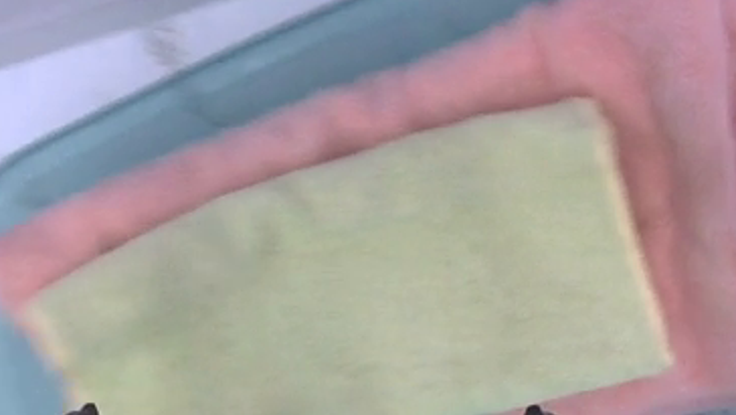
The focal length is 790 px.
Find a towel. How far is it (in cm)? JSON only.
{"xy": [445, 276], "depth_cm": 33.3}
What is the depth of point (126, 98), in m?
0.381
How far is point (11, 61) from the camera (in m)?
0.431
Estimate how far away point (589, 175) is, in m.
0.318
